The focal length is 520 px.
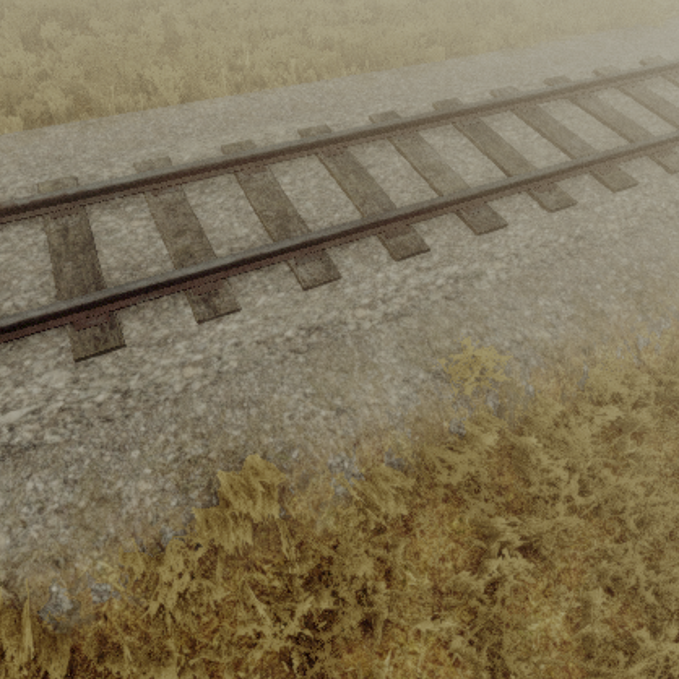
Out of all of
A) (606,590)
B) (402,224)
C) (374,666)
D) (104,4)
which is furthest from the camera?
(104,4)

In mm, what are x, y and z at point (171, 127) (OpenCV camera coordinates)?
(-2291, -2888, 6628)

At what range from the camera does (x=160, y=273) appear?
16.5 ft

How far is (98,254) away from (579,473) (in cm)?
494

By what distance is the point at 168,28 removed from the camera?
28.4 feet

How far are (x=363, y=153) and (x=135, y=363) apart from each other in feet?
12.9

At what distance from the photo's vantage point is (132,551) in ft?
12.8

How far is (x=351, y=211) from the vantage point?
5871 mm

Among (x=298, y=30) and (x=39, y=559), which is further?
(x=298, y=30)

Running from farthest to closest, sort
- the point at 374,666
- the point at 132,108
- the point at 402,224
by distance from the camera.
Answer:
1. the point at 132,108
2. the point at 402,224
3. the point at 374,666

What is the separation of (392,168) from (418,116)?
0.98m

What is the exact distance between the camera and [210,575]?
3.99 metres

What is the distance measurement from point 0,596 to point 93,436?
1175 mm

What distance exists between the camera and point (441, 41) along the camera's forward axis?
30.7ft

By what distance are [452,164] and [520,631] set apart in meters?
5.00

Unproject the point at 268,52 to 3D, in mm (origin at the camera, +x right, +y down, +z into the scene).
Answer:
(-1225, -4954, 8383)

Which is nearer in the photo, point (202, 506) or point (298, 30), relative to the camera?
point (202, 506)

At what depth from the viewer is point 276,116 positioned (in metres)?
7.06

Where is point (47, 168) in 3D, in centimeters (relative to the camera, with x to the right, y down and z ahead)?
(-350, -206, 579)

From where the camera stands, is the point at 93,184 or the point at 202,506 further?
the point at 93,184

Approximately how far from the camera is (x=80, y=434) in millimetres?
4195

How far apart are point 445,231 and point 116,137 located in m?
4.39

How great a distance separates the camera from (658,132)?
7.64 meters
